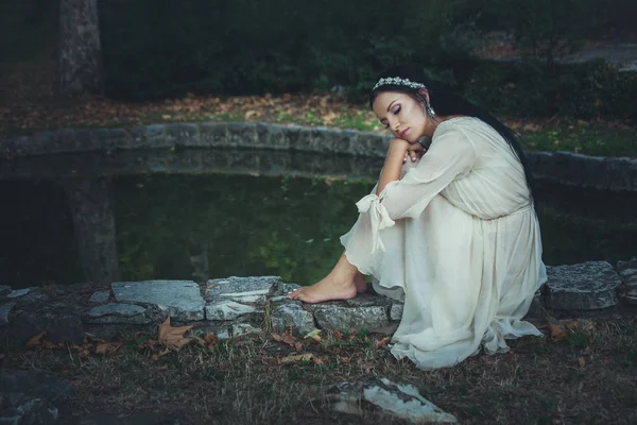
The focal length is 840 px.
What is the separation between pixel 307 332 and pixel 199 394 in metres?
0.88

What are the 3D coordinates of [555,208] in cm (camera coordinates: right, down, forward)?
(229, -4, 806)

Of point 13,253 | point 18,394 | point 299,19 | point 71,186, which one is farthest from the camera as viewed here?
point 299,19

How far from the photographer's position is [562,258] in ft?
21.9

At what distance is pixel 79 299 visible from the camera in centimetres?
482

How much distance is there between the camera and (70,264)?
22.9ft

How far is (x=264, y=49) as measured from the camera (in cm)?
1399

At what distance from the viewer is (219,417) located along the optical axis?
361 cm

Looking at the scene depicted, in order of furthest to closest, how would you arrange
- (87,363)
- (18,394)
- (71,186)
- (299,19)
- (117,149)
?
(299,19) → (117,149) → (71,186) → (87,363) → (18,394)

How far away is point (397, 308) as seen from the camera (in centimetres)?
452

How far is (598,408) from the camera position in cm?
349

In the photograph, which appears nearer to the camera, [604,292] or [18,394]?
[18,394]

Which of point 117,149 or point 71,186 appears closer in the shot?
point 71,186

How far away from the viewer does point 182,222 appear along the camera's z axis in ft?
26.6

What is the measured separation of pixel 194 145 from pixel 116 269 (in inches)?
207

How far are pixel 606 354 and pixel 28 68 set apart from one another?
14555 mm

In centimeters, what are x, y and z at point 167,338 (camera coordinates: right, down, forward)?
(-80, 67, 444)

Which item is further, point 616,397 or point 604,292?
point 604,292

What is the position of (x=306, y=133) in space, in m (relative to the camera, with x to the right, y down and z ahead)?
(-0.17, -1.07, 11.37)

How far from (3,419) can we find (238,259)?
3720mm

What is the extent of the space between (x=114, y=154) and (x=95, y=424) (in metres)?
8.29

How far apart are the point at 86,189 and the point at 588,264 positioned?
20.2 feet

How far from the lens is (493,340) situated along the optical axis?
419cm
